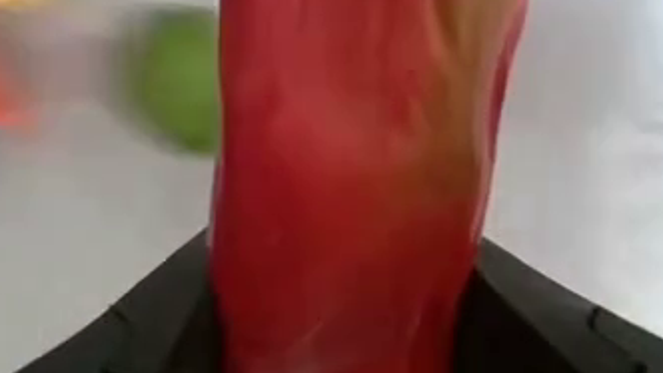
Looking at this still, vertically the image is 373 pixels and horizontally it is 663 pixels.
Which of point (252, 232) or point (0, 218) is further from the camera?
point (0, 218)

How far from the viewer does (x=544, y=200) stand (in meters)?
0.21

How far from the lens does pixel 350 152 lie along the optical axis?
77 mm

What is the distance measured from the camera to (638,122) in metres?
0.20

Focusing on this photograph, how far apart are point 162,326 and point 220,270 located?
0.01 m

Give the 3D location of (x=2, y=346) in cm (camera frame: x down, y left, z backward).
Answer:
(7.6, 15.5, -29.9)

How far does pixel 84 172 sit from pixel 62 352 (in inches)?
8.05

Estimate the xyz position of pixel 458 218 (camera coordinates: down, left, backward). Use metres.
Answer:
(0.004, -0.015, -0.082)

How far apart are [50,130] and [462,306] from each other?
21.1 centimetres

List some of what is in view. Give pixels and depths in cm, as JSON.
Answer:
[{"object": "red pepper", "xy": [352, 362], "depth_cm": 8.4}]

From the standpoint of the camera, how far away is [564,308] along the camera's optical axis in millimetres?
79

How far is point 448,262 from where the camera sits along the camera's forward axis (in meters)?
0.08

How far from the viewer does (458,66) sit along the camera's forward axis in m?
0.08

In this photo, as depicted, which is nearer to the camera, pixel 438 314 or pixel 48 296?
pixel 438 314

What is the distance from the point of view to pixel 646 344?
0.233ft

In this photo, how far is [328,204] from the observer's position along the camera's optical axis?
0.08 meters

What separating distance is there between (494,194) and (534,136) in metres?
0.02

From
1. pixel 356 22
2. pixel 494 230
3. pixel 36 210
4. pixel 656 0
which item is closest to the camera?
pixel 356 22
